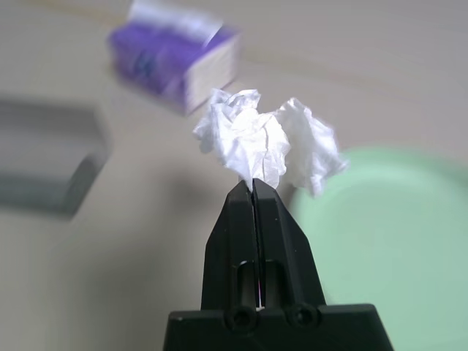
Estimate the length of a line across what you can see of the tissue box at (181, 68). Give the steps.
Actual size ~ 15.4 cm
Edge pixels: (115, 65), (235, 72)
Size in the image = sqrt((235 - 115)**2 + (72 - 65)**2) = 120 px
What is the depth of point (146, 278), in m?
0.200
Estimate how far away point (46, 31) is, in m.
0.452
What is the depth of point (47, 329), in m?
0.175
